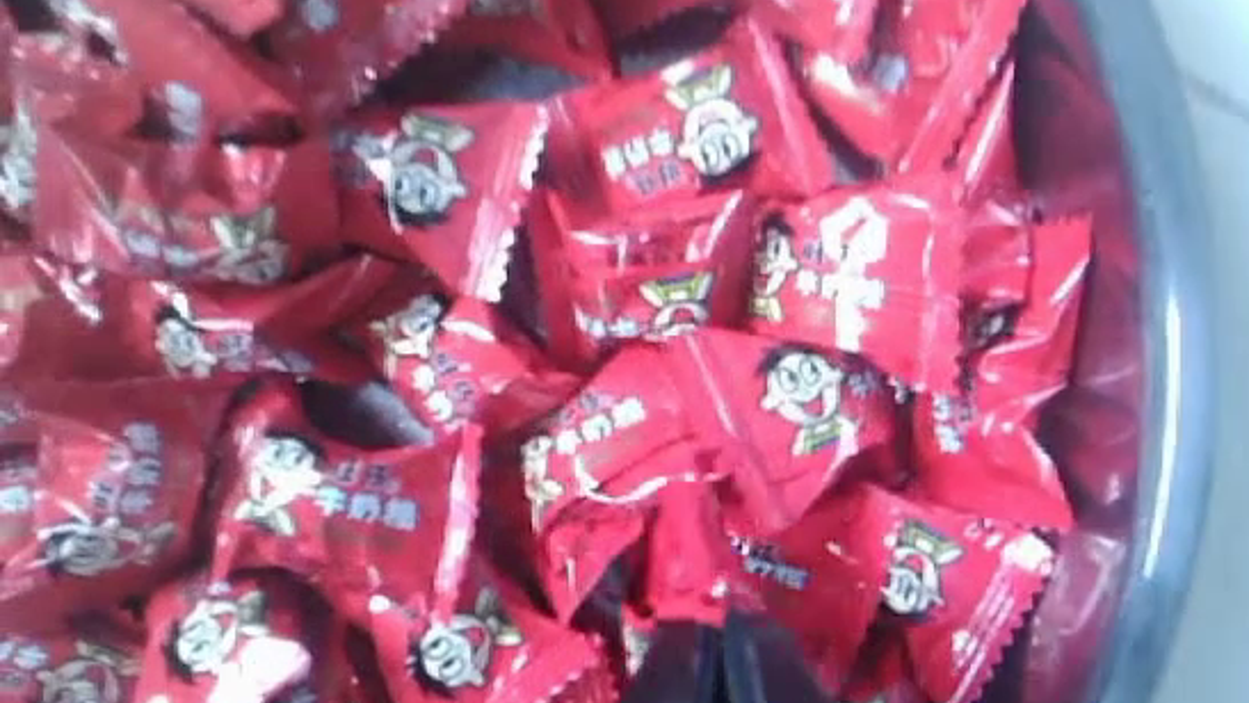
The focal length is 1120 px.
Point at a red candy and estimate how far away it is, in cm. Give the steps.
Position in the image: (434, 176)
Edge pixels: (337, 160), (521, 205)
Apparent span = sqrt((521 - 337)^2 + (205 - 160)^2) = 189 px
Real span ≈ 2.7 cm
Distance = focal length * real span / apparent span = 1120 * 2.7 / 189 = 16.0 cm
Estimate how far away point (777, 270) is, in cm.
16.8
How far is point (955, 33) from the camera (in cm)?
15.2
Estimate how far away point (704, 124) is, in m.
0.165
